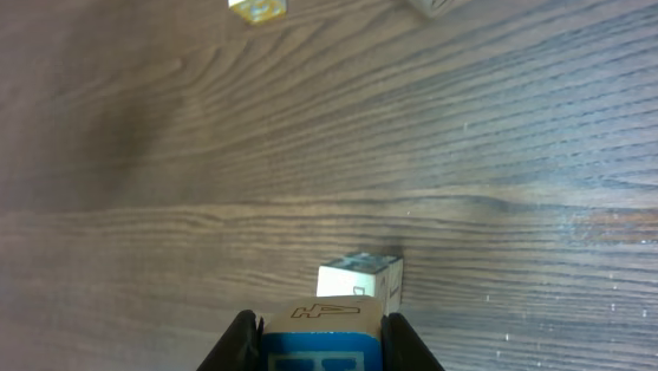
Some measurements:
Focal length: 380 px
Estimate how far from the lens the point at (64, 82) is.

Roughly 37.7 centimetres

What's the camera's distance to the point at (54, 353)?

Roughly 36.0 centimetres

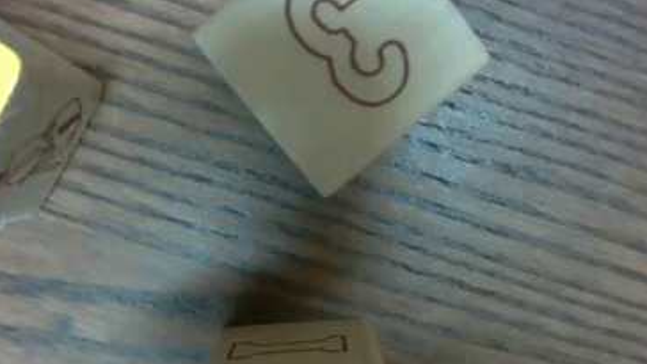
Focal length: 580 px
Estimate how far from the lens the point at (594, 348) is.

Roughly 11.3 centimetres

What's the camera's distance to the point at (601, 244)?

Roughly 11.2 centimetres

